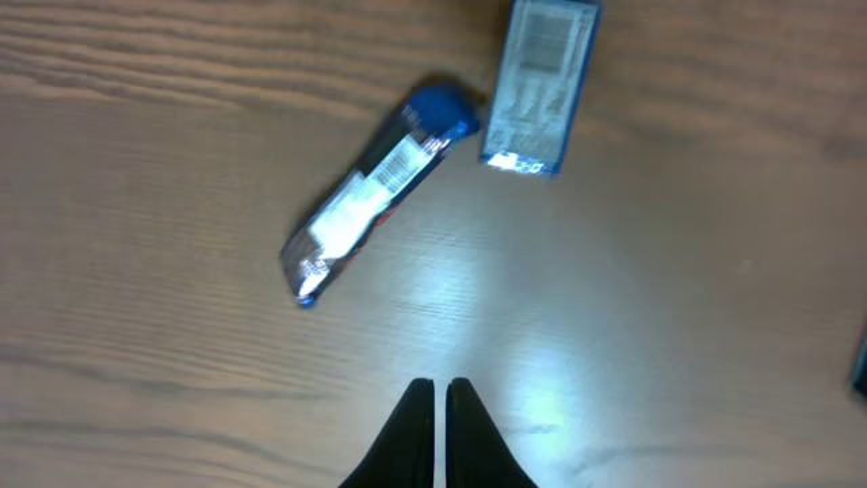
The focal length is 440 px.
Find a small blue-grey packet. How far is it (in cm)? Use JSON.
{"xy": [431, 122], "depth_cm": 20.8}
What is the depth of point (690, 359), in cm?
25.4
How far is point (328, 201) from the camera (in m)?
0.228
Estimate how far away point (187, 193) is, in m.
0.262
